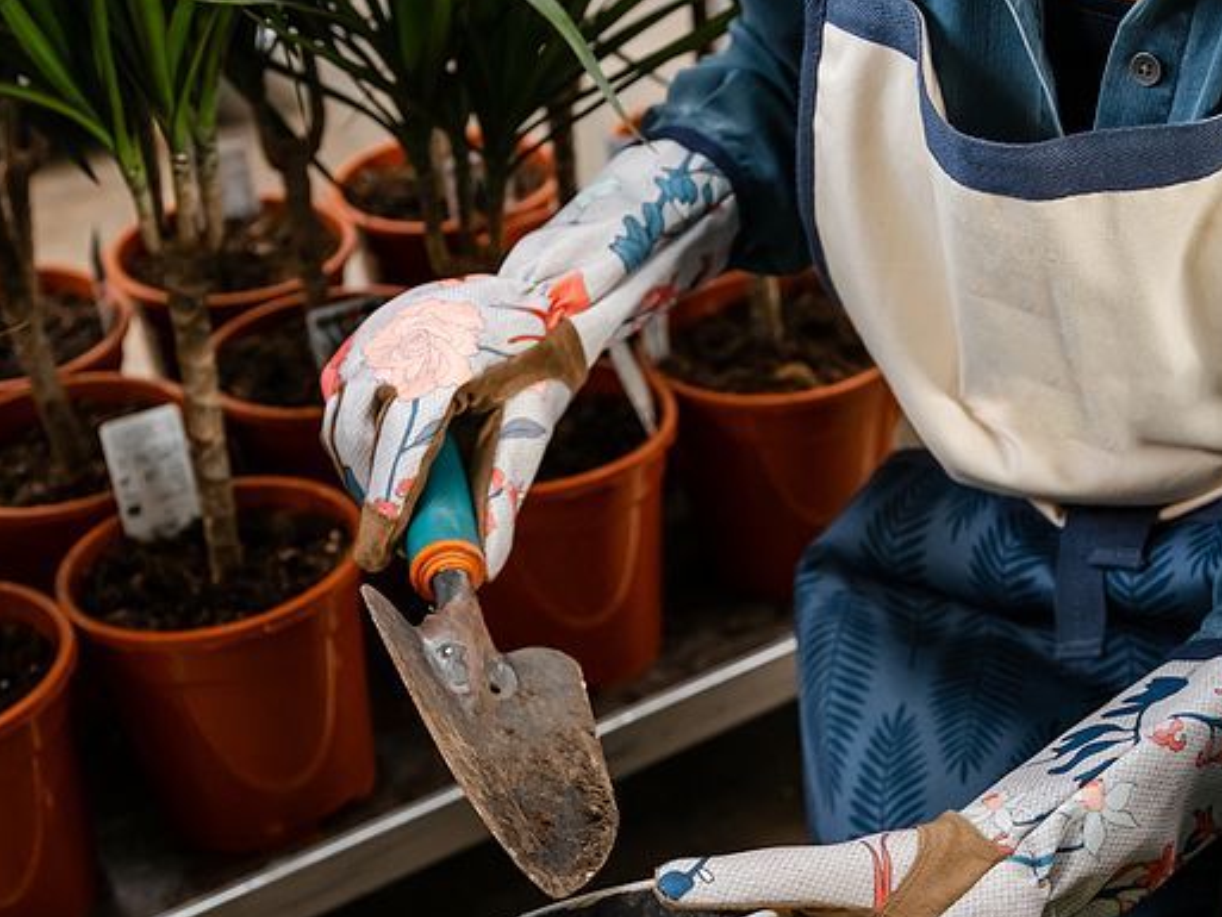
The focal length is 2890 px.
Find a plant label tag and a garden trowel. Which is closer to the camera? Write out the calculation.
Plant label tag: at (151, 472), depth ≈ 133.6 cm
Garden trowel: at (496, 699), depth ≈ 103.4 cm
Depths: 103.4 < 133.6
Closer to the camera: garden trowel
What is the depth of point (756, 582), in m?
1.541
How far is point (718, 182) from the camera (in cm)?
115.2
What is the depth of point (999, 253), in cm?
107.6
